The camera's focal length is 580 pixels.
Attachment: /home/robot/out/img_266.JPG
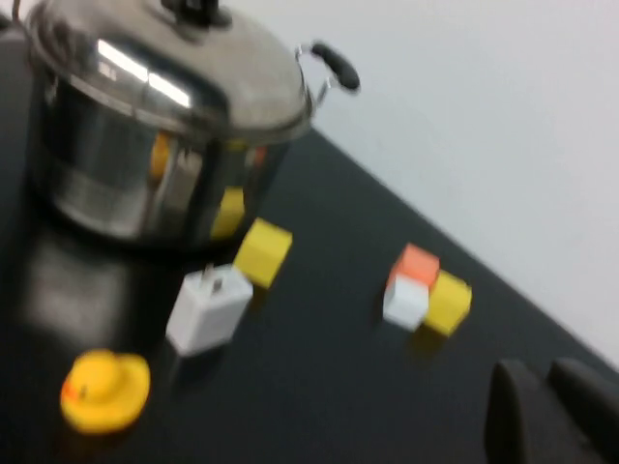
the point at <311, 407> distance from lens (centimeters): 42.8
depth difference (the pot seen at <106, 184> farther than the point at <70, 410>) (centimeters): 9.3
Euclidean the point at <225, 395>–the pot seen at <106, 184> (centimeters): 17.8
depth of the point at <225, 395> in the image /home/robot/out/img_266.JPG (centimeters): 40.6
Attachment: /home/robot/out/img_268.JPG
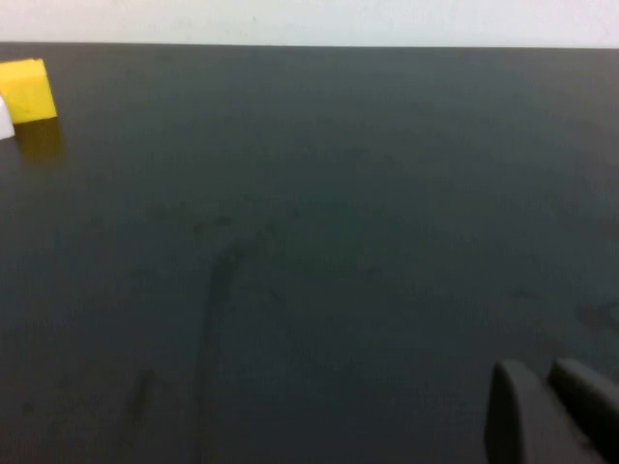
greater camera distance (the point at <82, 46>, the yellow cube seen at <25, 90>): point at <82, 46>
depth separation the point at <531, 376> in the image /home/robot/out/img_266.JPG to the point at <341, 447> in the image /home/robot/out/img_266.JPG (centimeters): 30.5
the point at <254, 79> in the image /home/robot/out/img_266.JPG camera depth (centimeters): 43.5
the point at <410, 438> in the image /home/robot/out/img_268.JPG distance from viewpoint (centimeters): 28.0
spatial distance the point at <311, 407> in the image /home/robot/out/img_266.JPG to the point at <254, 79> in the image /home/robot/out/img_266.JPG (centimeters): 24.4
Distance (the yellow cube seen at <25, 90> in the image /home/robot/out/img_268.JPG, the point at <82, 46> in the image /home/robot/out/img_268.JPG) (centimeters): 15.6
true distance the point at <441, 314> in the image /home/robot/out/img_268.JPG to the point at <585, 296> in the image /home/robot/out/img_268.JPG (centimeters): 9.3
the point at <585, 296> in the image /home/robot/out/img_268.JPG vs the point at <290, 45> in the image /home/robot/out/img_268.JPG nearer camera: point at <585, 296> in the image /home/robot/out/img_268.JPG
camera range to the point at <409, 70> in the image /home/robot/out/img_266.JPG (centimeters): 69.0
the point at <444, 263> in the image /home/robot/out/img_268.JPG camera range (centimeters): 37.7
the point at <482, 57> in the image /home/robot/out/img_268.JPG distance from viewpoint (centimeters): 63.5
